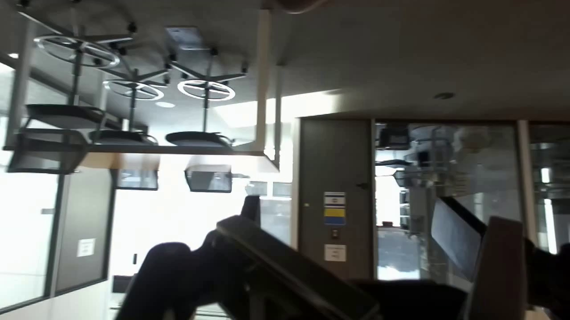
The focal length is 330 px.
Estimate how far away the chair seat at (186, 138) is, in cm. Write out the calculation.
Actual span ≈ 51.4 cm
Edges: (165, 137), (223, 140)
Apparent span = √((223 - 165)² + (140 - 137)²) = 58 px
Distance from the camera = focal length × actual span / apparent span = 330 × 51.4 / 58 = 292.4 cm
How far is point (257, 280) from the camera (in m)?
0.093
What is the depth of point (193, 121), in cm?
499.5
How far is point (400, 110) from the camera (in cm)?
445.7
